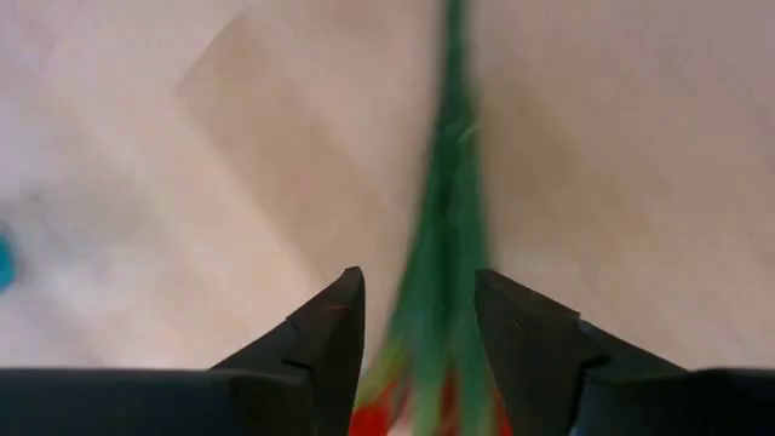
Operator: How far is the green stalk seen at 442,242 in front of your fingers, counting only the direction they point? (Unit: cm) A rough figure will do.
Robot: 4cm.
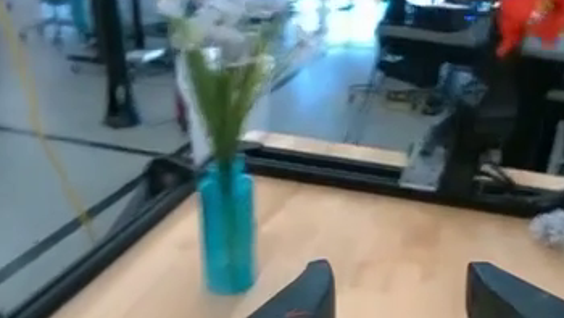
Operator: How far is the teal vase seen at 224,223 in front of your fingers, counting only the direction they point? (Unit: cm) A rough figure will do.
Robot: 38cm.
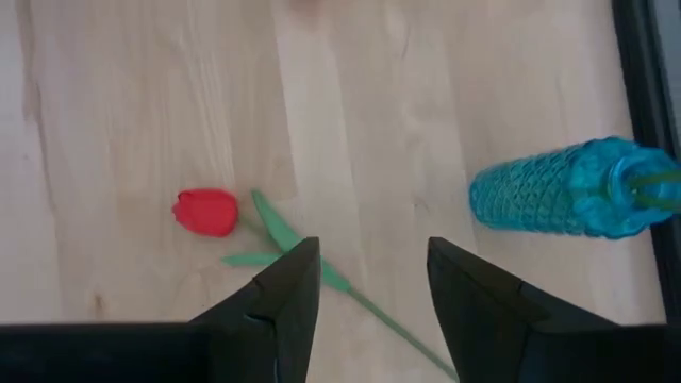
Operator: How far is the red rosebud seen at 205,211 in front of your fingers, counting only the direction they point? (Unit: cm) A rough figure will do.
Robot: 13cm.
